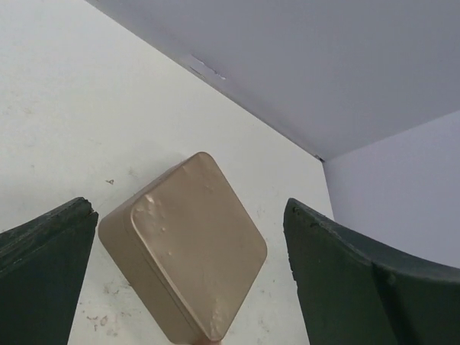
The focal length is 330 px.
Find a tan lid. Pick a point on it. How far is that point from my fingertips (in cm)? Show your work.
Where the fingertips would meet: pixel (185, 203), depth ≈ 14.9 cm
Tan lid: pixel (195, 236), depth ≈ 39.5 cm
Forward = object depth - fingertip depth = 39.5 - 14.9 = 24.6 cm
Right of the fingertips ≈ 0.3 cm
Down from the fingertips ≈ 6.7 cm
Straight-line distance = √(forward² + right² + down²) = √(24.6² + 0.3² + 6.7²) = 25.5 cm
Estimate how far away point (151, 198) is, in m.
0.368
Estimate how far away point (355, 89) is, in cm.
72.2
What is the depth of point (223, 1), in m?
0.545
